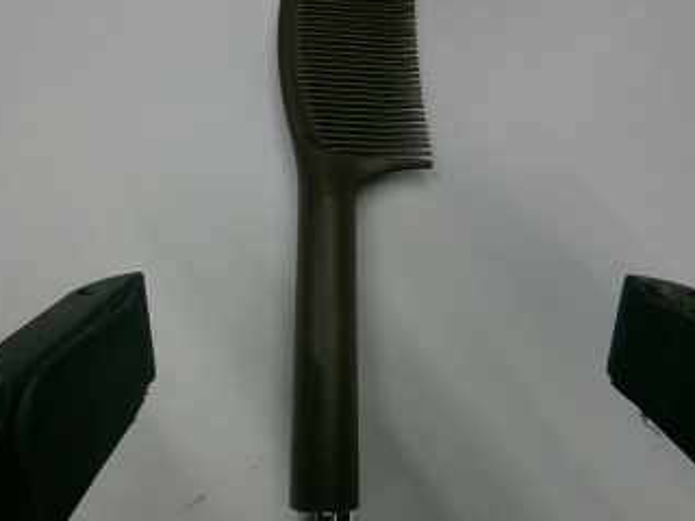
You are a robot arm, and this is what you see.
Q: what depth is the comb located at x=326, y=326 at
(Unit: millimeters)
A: 136 mm.
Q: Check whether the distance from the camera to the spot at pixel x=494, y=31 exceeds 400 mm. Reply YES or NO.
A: NO.
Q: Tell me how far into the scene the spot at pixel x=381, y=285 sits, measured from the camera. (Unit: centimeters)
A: That's 15.7 cm.
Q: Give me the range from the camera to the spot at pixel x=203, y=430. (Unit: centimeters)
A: It's about 14.5 cm away.
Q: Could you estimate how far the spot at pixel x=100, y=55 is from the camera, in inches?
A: Depth: 7.0 in.
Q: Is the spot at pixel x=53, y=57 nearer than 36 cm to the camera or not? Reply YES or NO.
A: YES.
